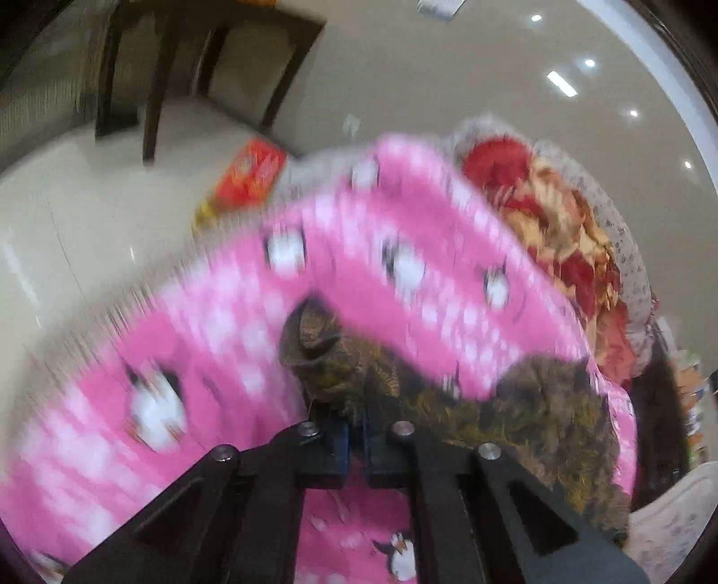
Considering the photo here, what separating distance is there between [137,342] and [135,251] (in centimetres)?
78.2

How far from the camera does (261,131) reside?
130.4 cm

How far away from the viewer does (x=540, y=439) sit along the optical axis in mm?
209

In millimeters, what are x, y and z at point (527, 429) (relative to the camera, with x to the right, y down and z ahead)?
(169, 125, 211)

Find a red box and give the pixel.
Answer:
[250, 175]

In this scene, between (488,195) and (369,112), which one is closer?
(488,195)

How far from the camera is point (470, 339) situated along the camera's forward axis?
251 mm

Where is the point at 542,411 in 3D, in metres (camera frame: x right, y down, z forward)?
(0.203, 0.119, 0.231)

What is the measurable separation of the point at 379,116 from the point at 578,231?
976 mm

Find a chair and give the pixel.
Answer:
(159, 82)

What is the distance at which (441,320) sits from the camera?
24.2 cm

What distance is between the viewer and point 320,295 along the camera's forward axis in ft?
0.624

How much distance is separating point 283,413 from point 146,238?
865 millimetres

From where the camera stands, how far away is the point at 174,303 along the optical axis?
139mm

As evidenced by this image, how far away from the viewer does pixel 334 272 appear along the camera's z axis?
0.676ft

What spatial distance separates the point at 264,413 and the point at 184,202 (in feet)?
3.245

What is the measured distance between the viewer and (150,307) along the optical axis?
0.425 feet

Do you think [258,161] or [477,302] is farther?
[258,161]

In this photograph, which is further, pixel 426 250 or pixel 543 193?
pixel 543 193
